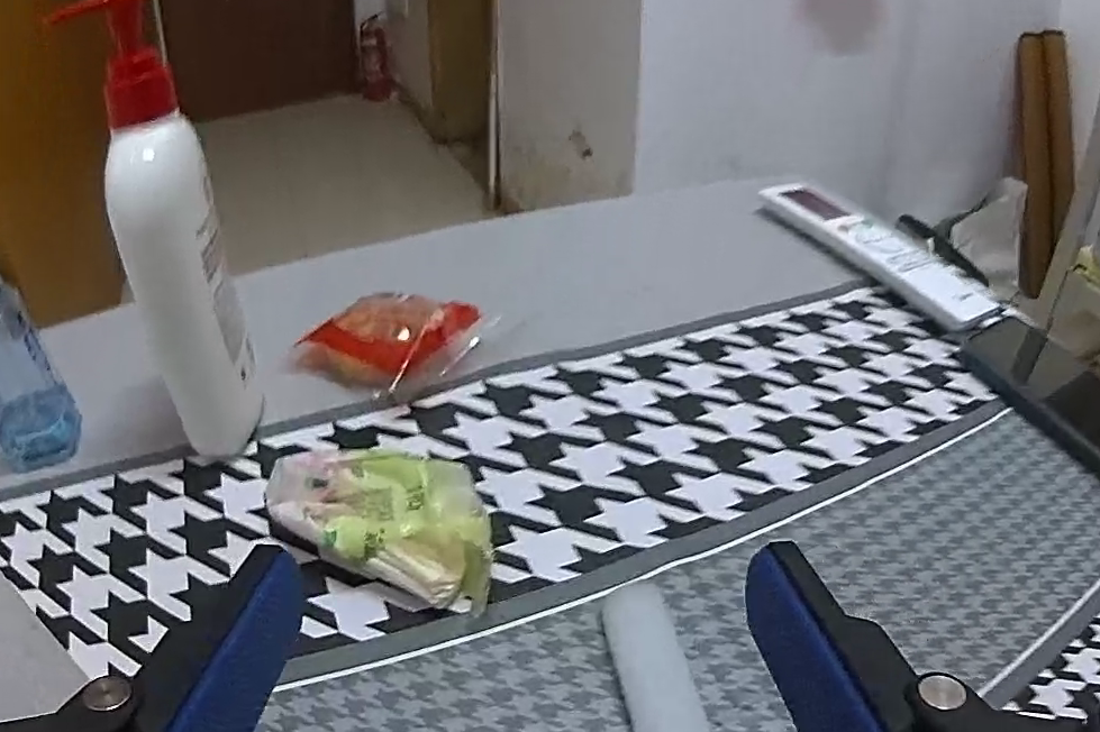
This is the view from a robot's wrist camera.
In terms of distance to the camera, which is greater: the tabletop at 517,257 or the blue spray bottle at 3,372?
tabletop
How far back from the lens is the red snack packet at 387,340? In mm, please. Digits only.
323
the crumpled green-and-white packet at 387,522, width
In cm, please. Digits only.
4.7
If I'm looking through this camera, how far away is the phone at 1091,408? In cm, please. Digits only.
28.5
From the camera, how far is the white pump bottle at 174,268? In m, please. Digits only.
0.235
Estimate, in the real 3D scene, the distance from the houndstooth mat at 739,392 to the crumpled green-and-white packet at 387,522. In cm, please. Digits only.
18.3
